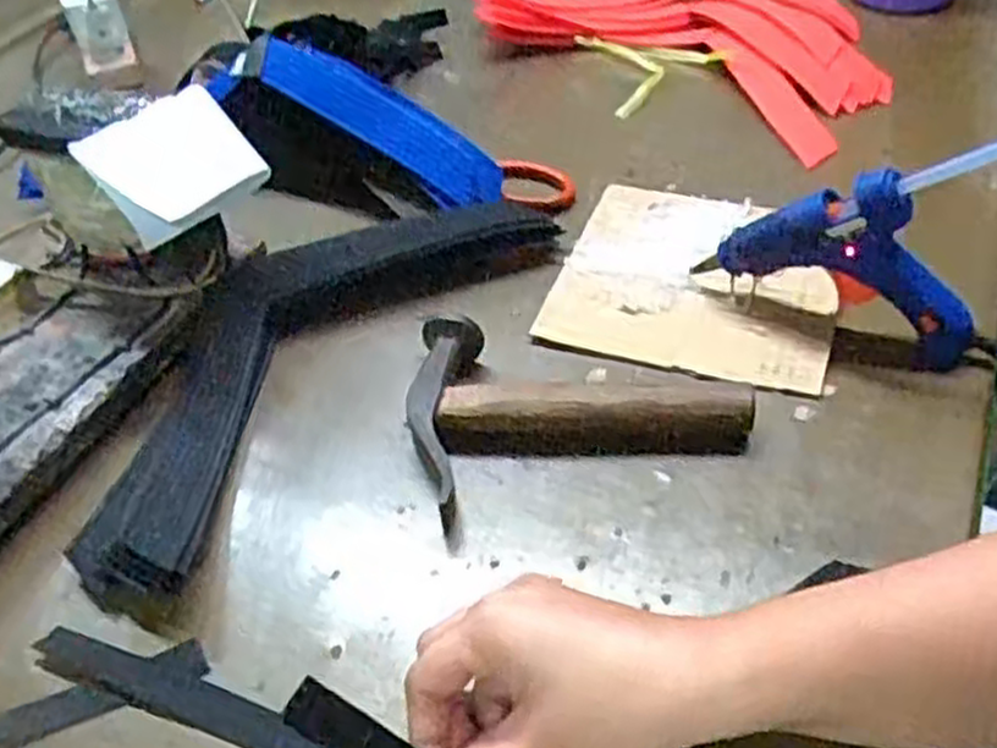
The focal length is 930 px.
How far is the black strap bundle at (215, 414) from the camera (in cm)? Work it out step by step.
Endpoints: (99, 606), (506, 203)
Physical span ≈ 31.2 cm
Apparent span = sqrt((506 - 99)^2 + (606 - 203)^2) = 573 px
Distance = focal length * physical span / apparent span = 930 * 31.2 / 573 = 50.6 cm
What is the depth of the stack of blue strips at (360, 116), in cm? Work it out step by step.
Endpoints: (234, 60), (501, 188)
Physical span ≈ 19.9 cm
Apparent span = sqrt((501 - 234)^2 + (188 - 60)^2) = 296 px
Distance = focal length * physical span / apparent span = 930 * 19.9 / 296 = 62.5 cm
